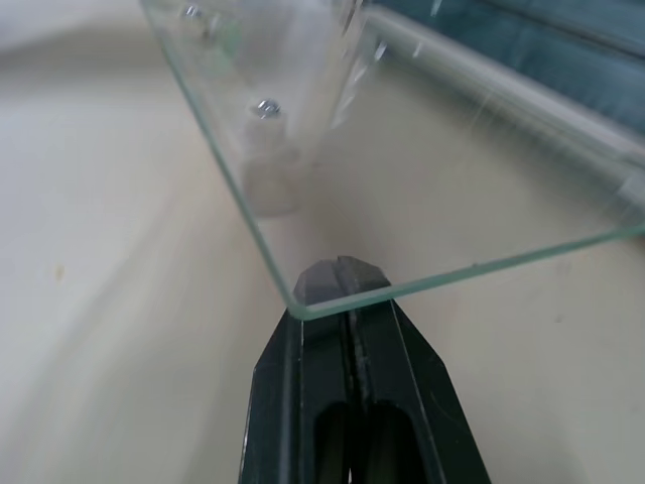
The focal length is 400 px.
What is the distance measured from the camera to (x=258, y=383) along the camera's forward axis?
6.3 centimetres

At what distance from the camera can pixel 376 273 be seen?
0.08m

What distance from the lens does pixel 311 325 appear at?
70mm

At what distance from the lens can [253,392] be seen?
0.06 metres

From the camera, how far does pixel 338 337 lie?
6.7 centimetres

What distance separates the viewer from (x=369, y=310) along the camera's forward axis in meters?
0.07

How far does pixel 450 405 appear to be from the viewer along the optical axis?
0.06 m

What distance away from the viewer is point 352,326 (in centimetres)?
6.8
